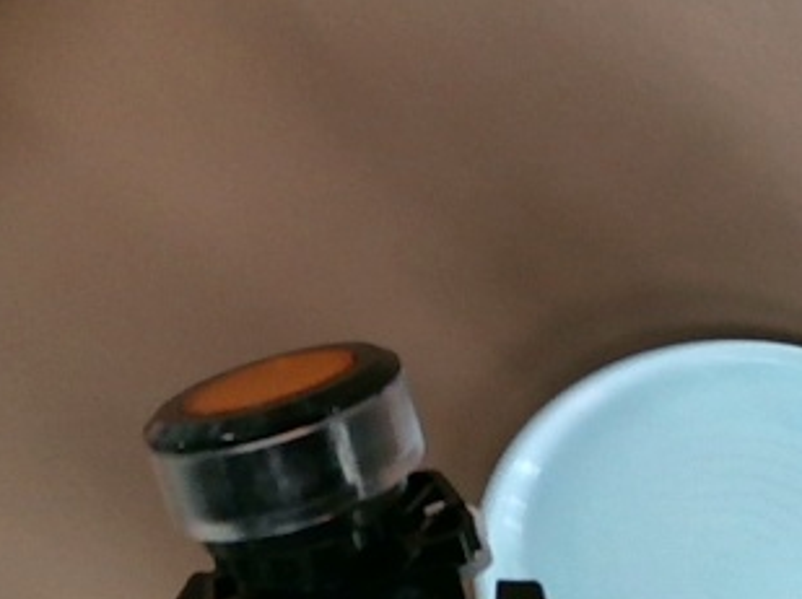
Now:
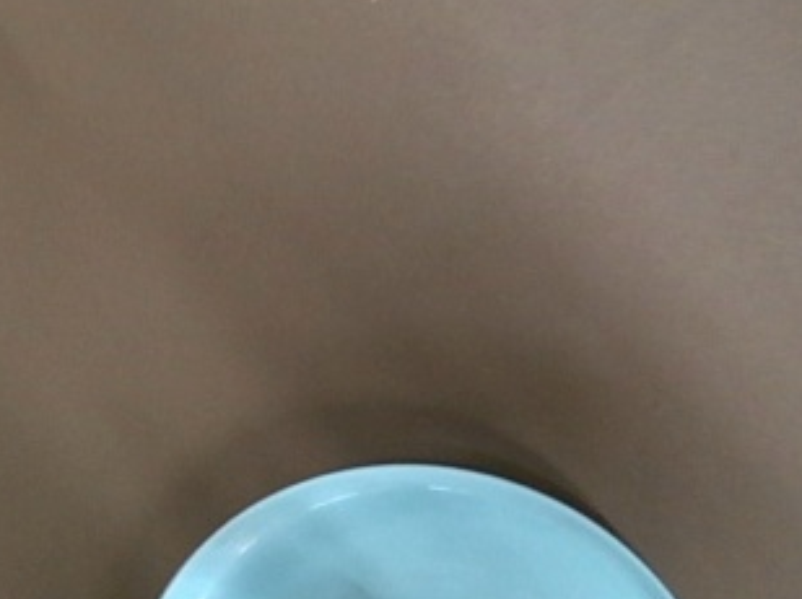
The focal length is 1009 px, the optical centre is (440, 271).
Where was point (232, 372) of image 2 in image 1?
[531, 274]
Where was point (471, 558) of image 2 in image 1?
[766, 416]
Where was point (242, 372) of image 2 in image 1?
[540, 273]
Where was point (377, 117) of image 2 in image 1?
[645, 29]
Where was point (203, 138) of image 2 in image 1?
[483, 68]
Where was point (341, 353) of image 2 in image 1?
[630, 248]
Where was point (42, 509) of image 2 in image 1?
hidden
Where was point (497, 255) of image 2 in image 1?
[770, 143]
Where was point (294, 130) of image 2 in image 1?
[568, 51]
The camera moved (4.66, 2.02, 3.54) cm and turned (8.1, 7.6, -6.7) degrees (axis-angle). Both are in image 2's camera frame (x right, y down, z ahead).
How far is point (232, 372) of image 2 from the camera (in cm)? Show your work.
Match in image 1: (531, 274)
Lens distortion: small
Corrected for the turn = (531, 274) rotated by (-8.1, -7.6, 6.7) degrees = (388, 420)
Disparity in x = 388 - 232 = 156 px
Pixels from centre = 388 - 440 = -52 px
Depth = (focal length * move right - pixels from centre * move ahead) / disparity = (1009 * 4.66 - (-52) * 3.54) / 156 = (4701.94 - (-184.08)) / 156 = 4886.02 / 156 = 31.3 cm
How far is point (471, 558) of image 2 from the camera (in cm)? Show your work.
Match in image 1: (766, 416)
Lens distortion: small
Corrected for the turn = (766, 416) rotated by (-8.1, -7.6, 6.7) degrees = (604, 588)
Disparity in x = 604 - 471 = 133 px
Pixels from centre = 604 - 440 = 164 px
Depth = (focal length * move right - pixels from centre * move ahead) / disparity = (1009 * 4.66 - 164 * 3.54) / 133 = (4701.94 - 580.56) / 133 = 4121.38 / 133 = 31.0 cm
